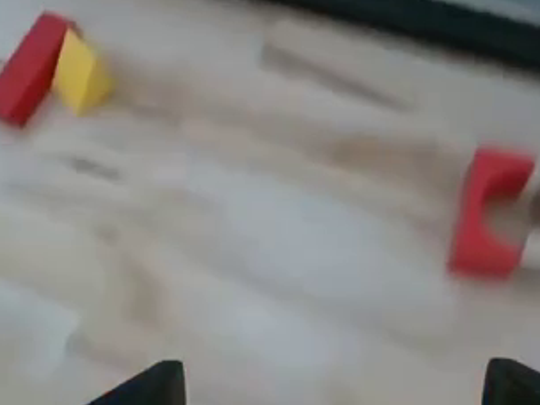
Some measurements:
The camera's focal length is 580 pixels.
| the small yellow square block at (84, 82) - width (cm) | 3.8 |
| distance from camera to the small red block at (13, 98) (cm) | 35.1 |
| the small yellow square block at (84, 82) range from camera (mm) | 344 |
